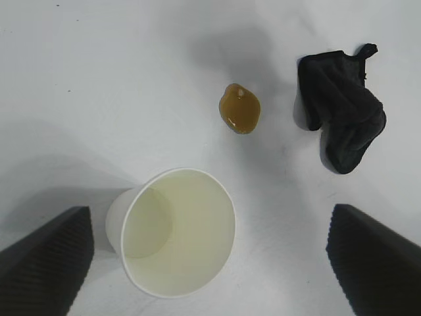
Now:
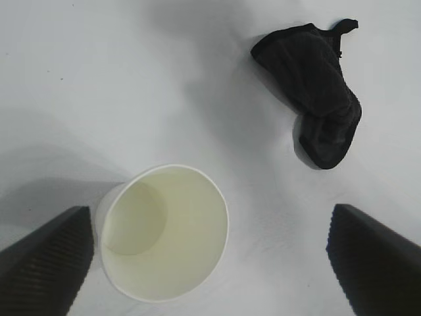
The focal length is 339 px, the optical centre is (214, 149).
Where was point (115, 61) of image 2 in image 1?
[120, 73]
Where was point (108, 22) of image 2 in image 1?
[112, 36]
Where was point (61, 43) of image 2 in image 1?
[69, 57]
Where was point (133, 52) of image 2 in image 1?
[136, 64]
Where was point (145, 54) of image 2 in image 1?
[147, 65]
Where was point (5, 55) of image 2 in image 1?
[17, 70]
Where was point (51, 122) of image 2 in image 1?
[62, 133]
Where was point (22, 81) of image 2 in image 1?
[33, 94]
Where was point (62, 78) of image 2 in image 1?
[70, 90]
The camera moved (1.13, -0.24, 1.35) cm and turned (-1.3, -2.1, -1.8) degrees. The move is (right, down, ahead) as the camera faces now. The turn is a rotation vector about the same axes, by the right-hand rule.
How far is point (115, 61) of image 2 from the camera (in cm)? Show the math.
Match in image 1: (120, 73)
Lens distortion: small
Corrected for the turn = (120, 73) rotated by (1.3, 2.1, 1.8) degrees = (135, 63)
Parallax in x = 135 - 115 = 20 px
Pixels from centre = 135 - 214 = -79 px
Depth = (focal length * move right - pixels from centre * move ahead) / parallax = (339 * 1.13 - (-79) * 1.35) / 20 = (383.07 - (-106.65)) / 20 = 489.72 / 20 = 24.5 cm
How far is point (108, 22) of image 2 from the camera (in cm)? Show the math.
Match in image 1: (112, 36)
Lens distortion: small
Corrected for the turn = (112, 36) rotated by (1.3, 2.1, 1.8) degrees = (128, 26)
Parallax in x = 128 - 108 = 20 px
Pixels from centre = 128 - 214 = -86 px
Depth = (focal length * move right - pixels from centre * move ahead) / parallax = (339 * 1.13 - (-86) * 1.35) / 20 = (383.07 - (-116.1)) / 20 = 499.17 / 20 = 25.0 cm
